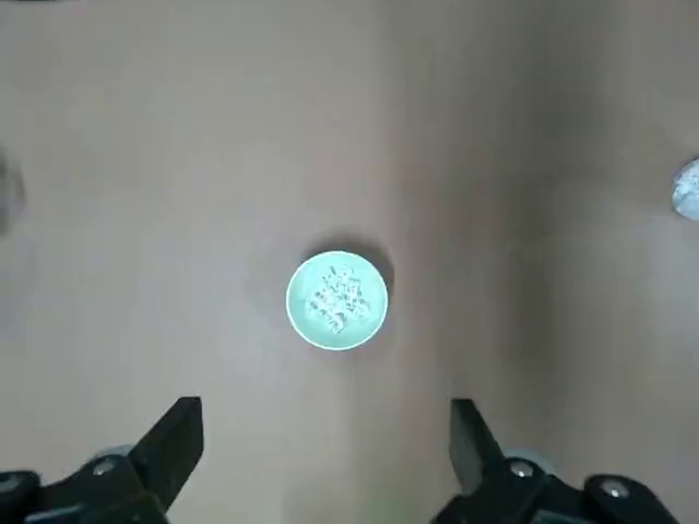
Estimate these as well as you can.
Q: In the real world, how wide is the pale green bowl? Tell me briefly.
A: About 13.7 cm, judging by the image.
